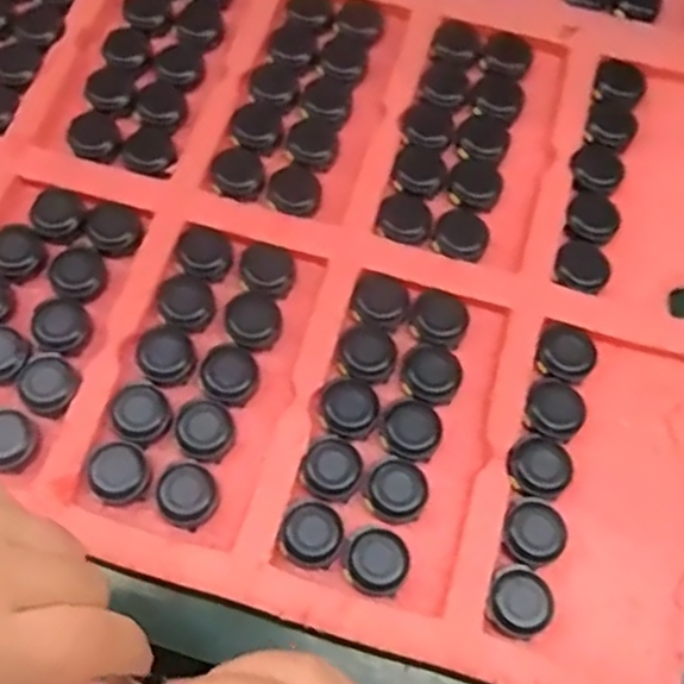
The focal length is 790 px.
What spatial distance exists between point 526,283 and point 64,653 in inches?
11.58

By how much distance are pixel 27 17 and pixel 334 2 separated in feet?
0.61

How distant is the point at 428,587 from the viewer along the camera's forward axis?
364mm

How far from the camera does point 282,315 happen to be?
0.41 meters

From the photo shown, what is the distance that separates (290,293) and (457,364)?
0.09 metres

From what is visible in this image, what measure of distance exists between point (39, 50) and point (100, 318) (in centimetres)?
18.0

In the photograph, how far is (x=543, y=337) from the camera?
41.1 centimetres

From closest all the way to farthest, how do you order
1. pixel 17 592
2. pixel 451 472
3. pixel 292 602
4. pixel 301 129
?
pixel 17 592 < pixel 292 602 < pixel 451 472 < pixel 301 129

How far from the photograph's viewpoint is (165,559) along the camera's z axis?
0.35m

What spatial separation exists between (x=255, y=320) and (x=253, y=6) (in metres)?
0.21

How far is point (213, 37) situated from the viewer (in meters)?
0.48

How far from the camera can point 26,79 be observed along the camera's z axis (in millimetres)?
458

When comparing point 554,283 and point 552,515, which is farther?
point 554,283

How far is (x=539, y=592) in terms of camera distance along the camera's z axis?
356 millimetres

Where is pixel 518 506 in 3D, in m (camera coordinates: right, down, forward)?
(0.081, 0.077, 0.371)

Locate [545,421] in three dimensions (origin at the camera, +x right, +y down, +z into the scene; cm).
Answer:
(9.9, 4.0, 39.3)

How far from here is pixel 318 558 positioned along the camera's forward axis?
359 millimetres

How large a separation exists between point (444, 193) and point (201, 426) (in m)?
0.19

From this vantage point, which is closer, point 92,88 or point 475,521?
point 475,521

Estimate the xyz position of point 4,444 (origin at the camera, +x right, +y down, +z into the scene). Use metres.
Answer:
(-0.161, 0.049, 0.369)

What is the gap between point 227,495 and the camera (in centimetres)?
37.5

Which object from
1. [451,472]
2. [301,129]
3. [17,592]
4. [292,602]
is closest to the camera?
[17,592]

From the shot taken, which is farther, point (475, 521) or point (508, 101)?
point (508, 101)
